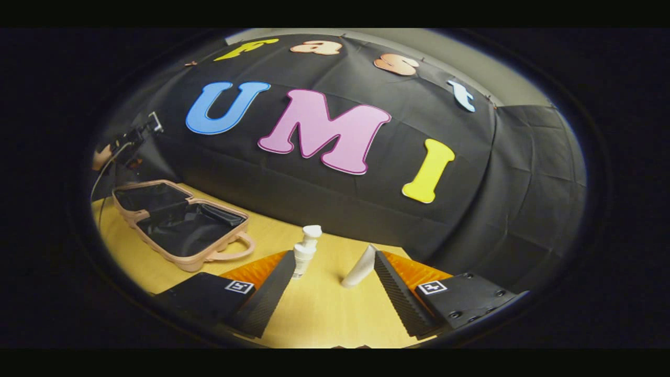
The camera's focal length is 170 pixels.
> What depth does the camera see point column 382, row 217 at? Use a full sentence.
From the lens, point column 382, row 217 is about 60.1 cm away.
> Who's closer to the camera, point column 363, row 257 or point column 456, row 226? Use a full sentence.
Comparing point column 363, row 257 with point column 456, row 226, the nearer to the camera is point column 363, row 257.
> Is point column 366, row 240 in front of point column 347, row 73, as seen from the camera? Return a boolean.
False
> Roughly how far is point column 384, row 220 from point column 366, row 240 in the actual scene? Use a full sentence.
The direct distance between point column 384, row 220 and point column 366, row 240 works out to 12.9 cm.
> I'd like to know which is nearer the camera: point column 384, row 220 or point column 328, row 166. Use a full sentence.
Between point column 384, row 220 and point column 328, row 166, the one more in the foreground is point column 328, row 166.
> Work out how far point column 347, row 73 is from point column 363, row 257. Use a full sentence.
The straight-line distance between point column 347, row 73 and point column 363, row 257 is 67.0 cm.
